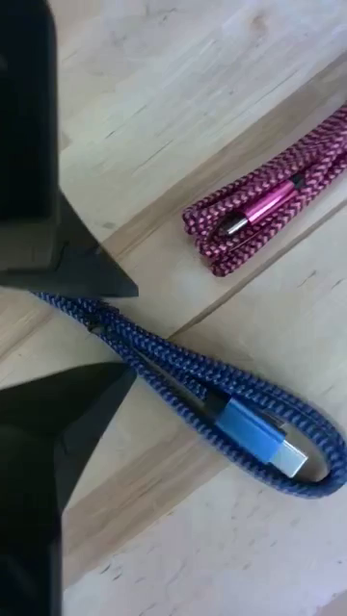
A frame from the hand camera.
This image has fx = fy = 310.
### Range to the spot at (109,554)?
approx. 4 inches

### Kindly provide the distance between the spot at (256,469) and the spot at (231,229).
approx. 3 inches

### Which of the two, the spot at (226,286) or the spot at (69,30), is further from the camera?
the spot at (69,30)

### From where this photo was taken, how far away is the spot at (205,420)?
approx. 4 inches

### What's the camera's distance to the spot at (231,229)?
approx. 4 inches

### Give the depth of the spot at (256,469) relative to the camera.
approx. 4 inches

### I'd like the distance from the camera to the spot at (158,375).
approx. 4 inches

